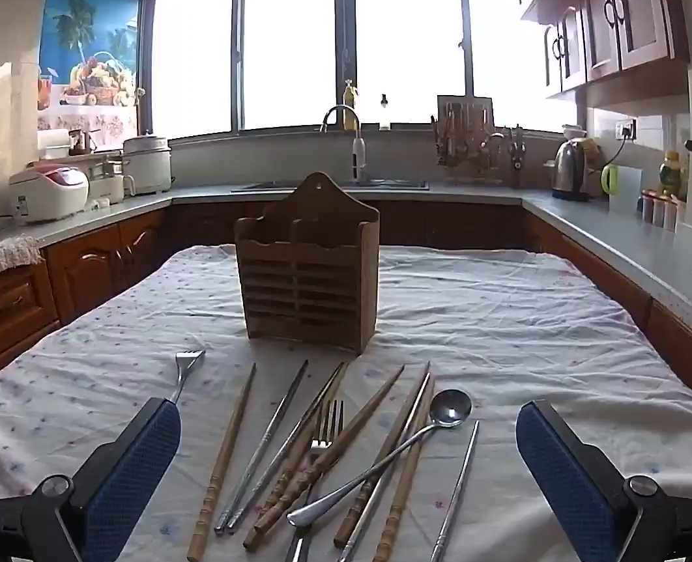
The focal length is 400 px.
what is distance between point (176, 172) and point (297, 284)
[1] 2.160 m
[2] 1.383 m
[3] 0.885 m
1
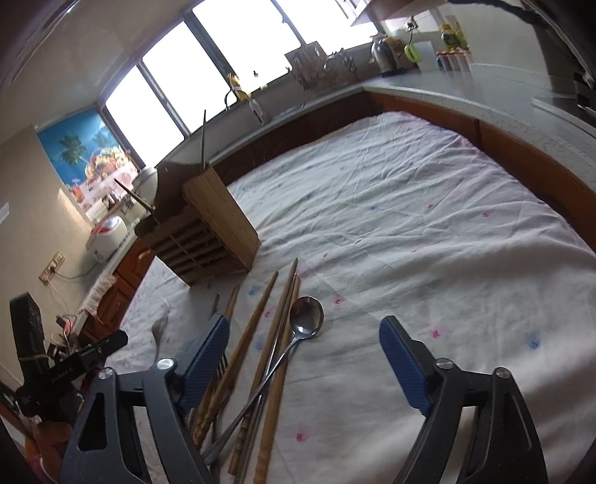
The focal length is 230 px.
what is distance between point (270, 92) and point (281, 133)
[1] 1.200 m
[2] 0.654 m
2
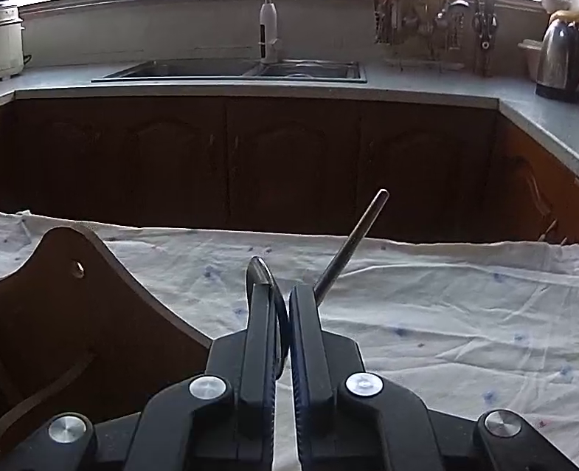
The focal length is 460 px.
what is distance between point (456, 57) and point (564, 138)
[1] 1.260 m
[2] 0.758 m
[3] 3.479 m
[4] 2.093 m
2
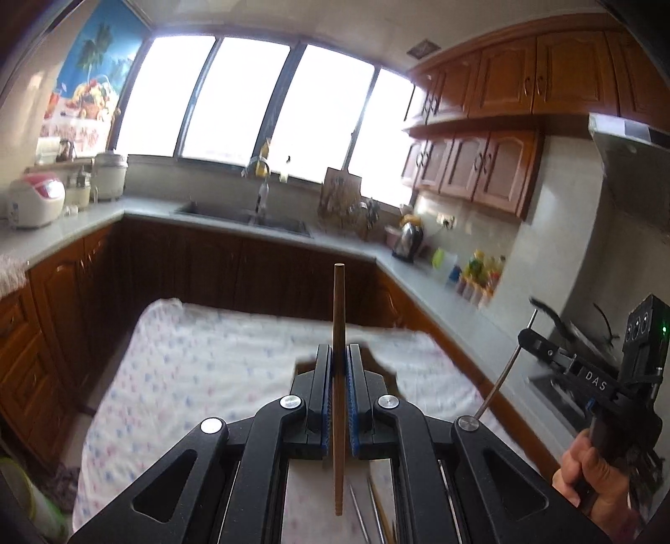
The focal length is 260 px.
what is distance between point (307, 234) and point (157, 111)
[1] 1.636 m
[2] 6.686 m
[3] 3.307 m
1
